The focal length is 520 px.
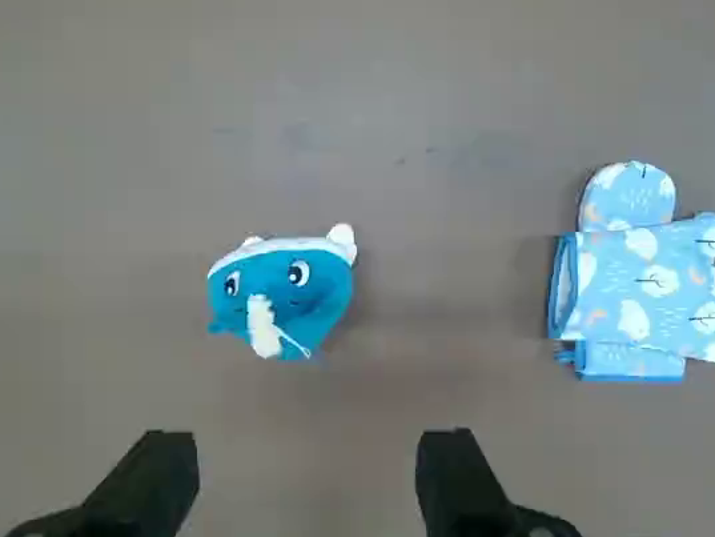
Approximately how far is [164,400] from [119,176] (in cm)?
28.5

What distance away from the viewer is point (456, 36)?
597 millimetres

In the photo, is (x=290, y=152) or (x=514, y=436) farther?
(x=514, y=436)

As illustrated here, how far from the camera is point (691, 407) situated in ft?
2.142

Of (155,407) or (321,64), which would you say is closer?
(321,64)

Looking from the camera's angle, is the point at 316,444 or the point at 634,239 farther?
the point at 316,444

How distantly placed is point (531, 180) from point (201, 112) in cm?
39.8

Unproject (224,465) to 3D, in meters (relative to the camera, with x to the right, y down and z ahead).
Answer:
(-0.175, 0.258, 0.663)

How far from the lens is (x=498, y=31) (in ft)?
1.956

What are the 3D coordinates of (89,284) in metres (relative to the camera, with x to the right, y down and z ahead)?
(-0.334, 0.020, 0.630)

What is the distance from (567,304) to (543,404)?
143 mm

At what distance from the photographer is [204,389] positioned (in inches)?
25.54

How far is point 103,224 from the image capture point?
2.037 ft

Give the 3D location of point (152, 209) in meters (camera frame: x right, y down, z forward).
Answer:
(-0.249, -0.071, 0.619)

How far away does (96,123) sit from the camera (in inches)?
23.85

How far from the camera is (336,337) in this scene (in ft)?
2.104

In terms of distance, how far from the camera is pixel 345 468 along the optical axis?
0.664 meters

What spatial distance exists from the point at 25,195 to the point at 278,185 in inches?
12.24

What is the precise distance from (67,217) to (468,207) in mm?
487

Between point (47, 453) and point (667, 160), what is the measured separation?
33.90 inches

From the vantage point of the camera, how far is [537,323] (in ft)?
2.095
